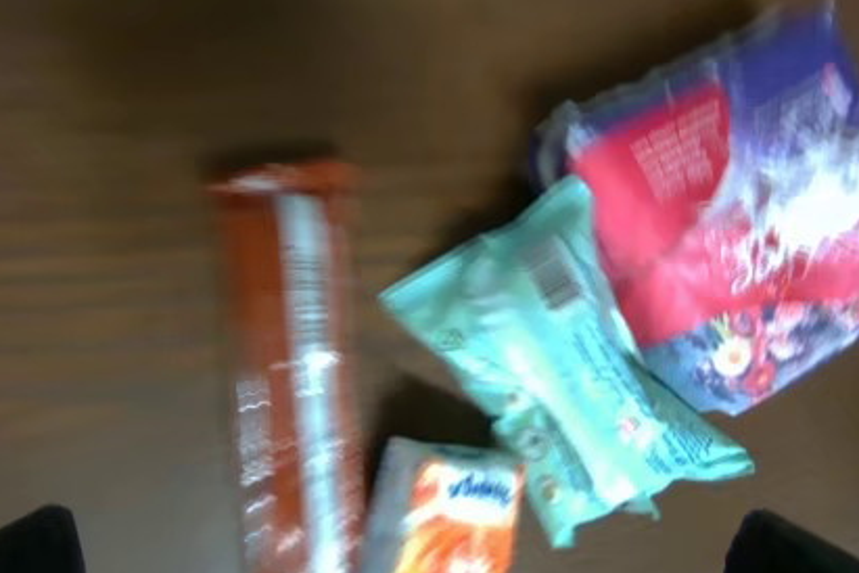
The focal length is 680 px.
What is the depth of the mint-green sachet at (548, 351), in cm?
24.9
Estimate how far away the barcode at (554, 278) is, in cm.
23.7
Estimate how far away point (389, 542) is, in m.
0.240
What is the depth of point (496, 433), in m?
0.271
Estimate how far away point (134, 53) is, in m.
0.244
